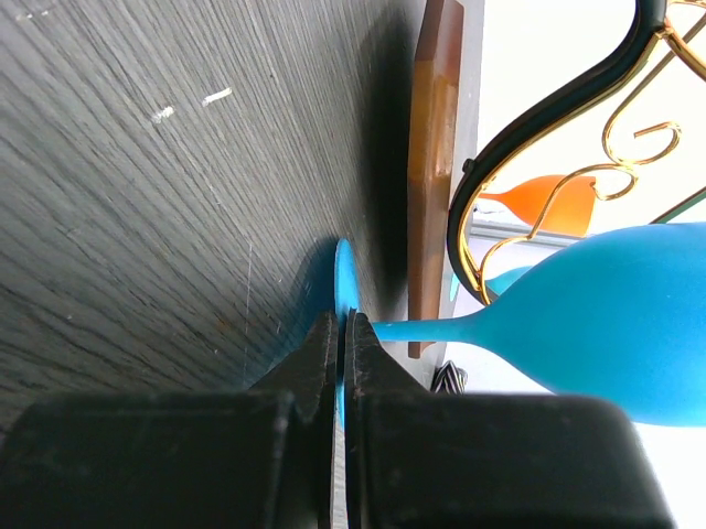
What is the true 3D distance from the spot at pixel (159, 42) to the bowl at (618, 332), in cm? 15.6
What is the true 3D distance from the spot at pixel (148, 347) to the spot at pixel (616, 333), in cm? 14.4
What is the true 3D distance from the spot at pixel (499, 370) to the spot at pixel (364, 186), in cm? 67.2
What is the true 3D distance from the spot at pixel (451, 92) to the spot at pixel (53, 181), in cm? 18.3
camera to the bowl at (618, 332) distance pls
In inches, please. 5.7
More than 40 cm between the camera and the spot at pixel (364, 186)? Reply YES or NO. NO
